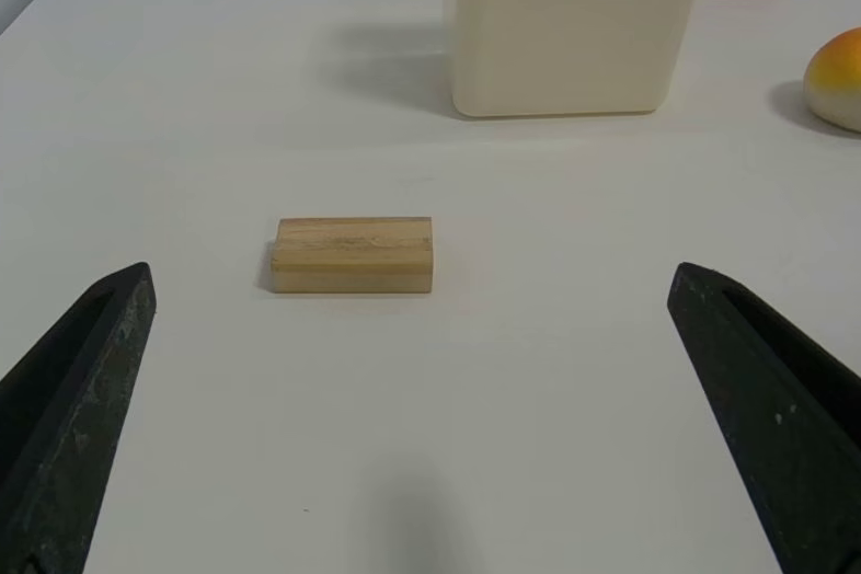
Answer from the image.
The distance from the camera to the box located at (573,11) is 33 cm.
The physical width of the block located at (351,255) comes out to 3 cm.
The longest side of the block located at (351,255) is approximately 6 cm.
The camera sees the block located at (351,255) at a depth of 27 cm.
